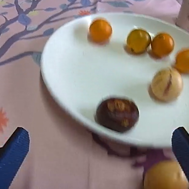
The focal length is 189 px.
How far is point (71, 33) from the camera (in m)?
0.277
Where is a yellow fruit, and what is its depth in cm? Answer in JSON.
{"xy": [165, 181], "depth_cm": 12.7}
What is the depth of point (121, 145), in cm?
18.2
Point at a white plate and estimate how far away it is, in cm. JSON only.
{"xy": [72, 73], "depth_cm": 24.1}
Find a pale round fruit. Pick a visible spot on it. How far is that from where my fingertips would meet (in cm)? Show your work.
Where the fingertips would meet: pixel (99, 128), depth: about 13.1 cm
Pale round fruit: pixel (166, 83), depth: about 20.5 cm
Ahead = object depth - fingertip depth = 20.5 - 13.1 = 7.4 cm
Right of the fingertips: about 7.5 cm
Down from the fingertips: about -3.0 cm
Total distance = sqrt(ahead^2 + right^2 + down^2) = sqrt(7.4^2 + 7.5^2 + (-3.0)^2) = 11.0 cm
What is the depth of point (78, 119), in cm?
15.9
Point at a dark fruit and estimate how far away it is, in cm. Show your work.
Location: (117, 113)
Edges: (98, 105), (136, 122)
Span in the image = sqrt((136 - 98)^2 + (122 - 105)^2) = 42 px
Real span: about 3.9 cm
Distance from the camera = focal length * real span / span in the image = 189 * 3.9 / 42 = 17.6 cm
